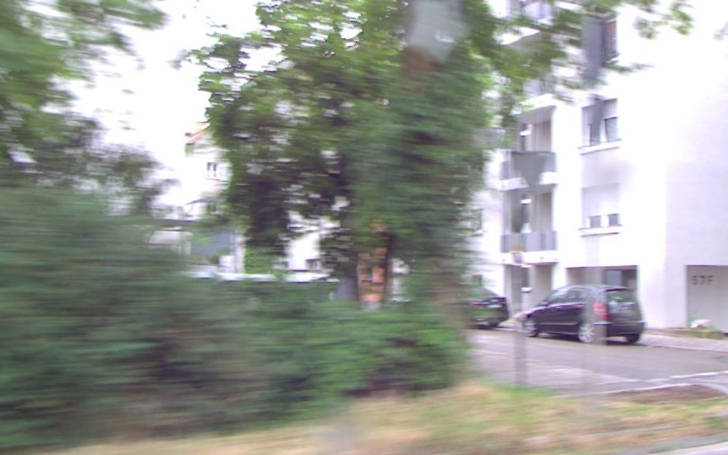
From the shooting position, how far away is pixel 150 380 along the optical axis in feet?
18.1

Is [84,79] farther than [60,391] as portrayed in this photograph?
Yes

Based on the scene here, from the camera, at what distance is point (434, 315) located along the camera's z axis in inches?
275

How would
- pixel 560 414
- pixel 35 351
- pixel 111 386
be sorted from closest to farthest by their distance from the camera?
pixel 35 351, pixel 111 386, pixel 560 414

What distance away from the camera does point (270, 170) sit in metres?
13.9

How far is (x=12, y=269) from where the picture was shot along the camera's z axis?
4.85 meters

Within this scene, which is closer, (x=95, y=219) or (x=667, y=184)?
(x=95, y=219)

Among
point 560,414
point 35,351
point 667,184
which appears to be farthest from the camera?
point 667,184

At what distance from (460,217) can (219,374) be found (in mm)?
2807

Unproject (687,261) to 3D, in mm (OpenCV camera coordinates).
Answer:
(11341, 1181, 27592)

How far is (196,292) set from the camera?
5564 mm

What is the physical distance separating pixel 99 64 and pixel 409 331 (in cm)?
494

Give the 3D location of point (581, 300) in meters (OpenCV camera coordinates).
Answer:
(1.89, 0.61, 6.86)

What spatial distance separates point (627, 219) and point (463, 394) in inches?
788

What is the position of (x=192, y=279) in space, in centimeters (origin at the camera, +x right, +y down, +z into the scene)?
(-126, 36, 570)

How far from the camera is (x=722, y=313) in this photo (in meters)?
26.9

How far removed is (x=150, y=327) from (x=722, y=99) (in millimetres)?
24757

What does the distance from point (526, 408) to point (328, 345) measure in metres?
1.70

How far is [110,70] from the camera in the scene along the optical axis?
30.1 feet

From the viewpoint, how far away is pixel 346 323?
6.86 m

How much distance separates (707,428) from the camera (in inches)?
268

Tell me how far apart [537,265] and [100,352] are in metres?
26.9
